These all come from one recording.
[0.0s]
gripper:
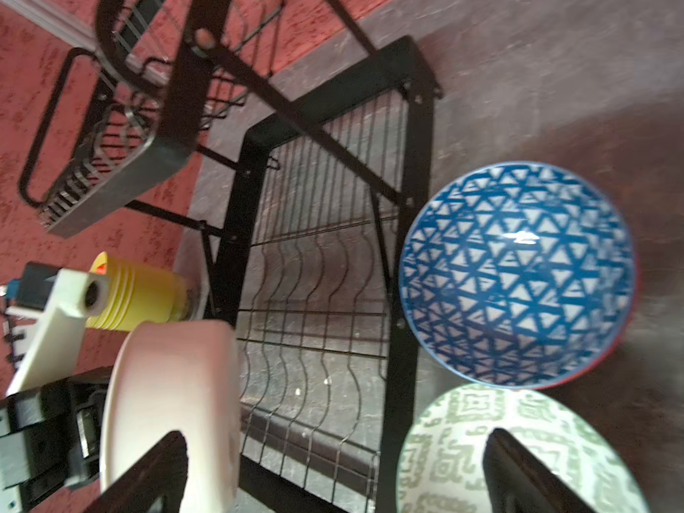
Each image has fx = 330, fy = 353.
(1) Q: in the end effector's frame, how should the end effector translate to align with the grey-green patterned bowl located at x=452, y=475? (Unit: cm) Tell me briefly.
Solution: About 8.2 centimeters to the right and 12.8 centimeters down.
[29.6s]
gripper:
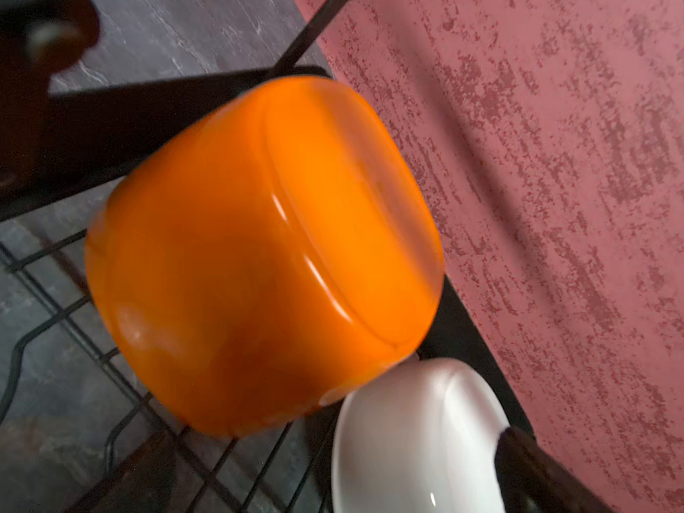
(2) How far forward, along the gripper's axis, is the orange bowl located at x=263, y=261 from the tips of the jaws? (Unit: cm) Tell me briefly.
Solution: Around 0.8 centimeters to go.
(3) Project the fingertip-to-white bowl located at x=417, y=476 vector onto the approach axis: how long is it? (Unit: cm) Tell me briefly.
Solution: About 1.6 centimeters.
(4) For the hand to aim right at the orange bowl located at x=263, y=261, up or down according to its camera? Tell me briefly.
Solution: The gripper should go up.
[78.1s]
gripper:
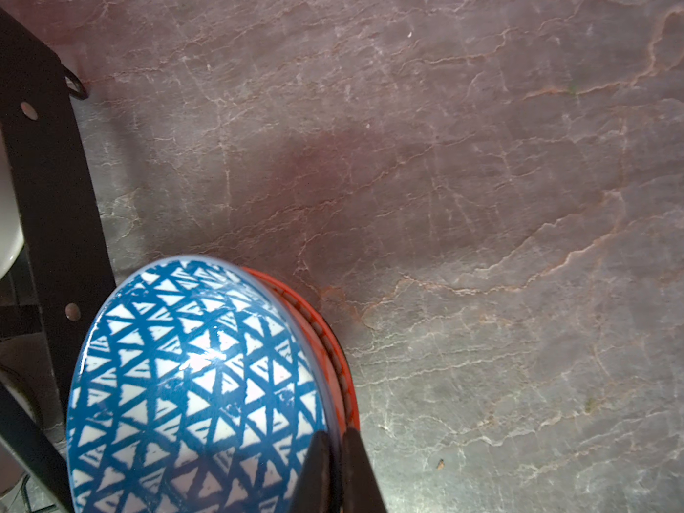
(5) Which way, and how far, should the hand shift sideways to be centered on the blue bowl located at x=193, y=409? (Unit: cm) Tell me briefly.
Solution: 6.1 centimeters to the left, more or less.
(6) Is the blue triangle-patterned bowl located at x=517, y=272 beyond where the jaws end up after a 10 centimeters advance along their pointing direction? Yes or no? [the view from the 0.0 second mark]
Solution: Yes
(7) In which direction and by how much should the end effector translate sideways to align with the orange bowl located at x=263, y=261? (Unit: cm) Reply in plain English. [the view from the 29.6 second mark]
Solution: Roughly 1.5 centimeters to the left for the orange bowl located at x=263, y=261.
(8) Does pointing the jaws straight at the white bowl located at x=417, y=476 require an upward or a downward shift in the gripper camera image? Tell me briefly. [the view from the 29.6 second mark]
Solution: Down, toward the white bowl located at x=417, y=476.
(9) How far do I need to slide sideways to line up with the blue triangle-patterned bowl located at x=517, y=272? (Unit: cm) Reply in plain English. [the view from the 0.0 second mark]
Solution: 12.5 centimeters to the right to line up with the blue triangle-patterned bowl located at x=517, y=272.
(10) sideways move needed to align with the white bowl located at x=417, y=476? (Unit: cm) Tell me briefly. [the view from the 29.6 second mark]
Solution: I'd say 3.4 centimeters to the right.
